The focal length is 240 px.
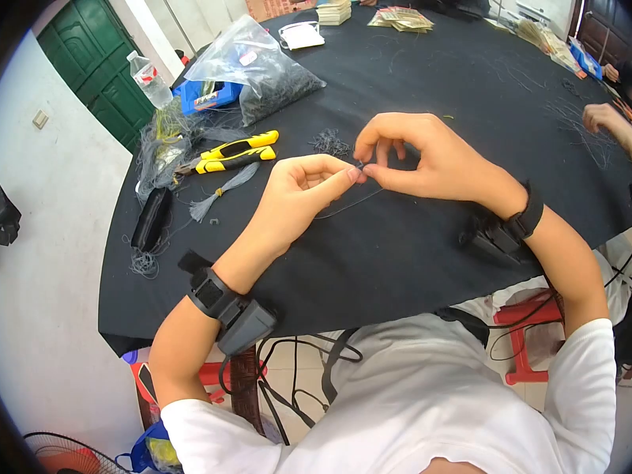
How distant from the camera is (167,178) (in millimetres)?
364

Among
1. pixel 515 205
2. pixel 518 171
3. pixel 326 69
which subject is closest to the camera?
pixel 515 205

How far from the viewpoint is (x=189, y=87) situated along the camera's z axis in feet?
1.292

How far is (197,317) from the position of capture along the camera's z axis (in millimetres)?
209

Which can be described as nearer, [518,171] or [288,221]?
[288,221]

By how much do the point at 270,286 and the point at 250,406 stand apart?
187 mm

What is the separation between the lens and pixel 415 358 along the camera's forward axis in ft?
0.962

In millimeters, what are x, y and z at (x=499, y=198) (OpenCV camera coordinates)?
(152, -33, 157)

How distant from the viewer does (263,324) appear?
210mm

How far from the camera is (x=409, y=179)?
17.9 centimetres

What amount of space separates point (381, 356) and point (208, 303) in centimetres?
25.8

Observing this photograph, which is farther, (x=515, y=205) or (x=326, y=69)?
(x=326, y=69)

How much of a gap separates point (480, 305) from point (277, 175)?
0.447 meters

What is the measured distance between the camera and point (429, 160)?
16.6 cm

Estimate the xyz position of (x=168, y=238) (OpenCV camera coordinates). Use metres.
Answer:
(-0.225, 0.003, 0.320)

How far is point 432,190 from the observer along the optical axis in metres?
0.176

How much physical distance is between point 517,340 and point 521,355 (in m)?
0.069

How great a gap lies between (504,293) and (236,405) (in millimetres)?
884

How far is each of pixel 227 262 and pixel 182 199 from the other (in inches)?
8.18

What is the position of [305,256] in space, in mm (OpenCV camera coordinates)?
(-11, 21, 259)

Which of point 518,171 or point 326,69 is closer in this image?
point 518,171

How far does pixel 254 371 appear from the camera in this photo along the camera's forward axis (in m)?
0.304

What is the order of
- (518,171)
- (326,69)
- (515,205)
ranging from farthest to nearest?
1. (326,69)
2. (518,171)
3. (515,205)
